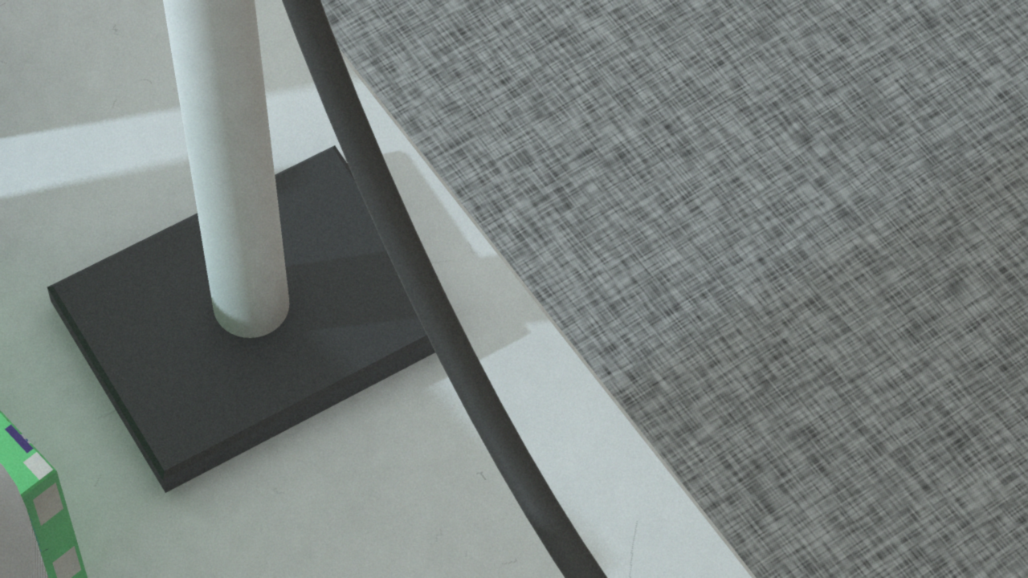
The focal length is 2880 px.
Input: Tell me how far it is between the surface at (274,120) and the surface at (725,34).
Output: 0.99 m
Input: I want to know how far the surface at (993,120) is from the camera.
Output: 2.06 m
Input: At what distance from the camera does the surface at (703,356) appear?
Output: 1.96 m
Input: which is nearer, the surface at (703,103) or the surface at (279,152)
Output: the surface at (279,152)
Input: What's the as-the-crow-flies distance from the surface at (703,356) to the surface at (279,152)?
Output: 0.86 m
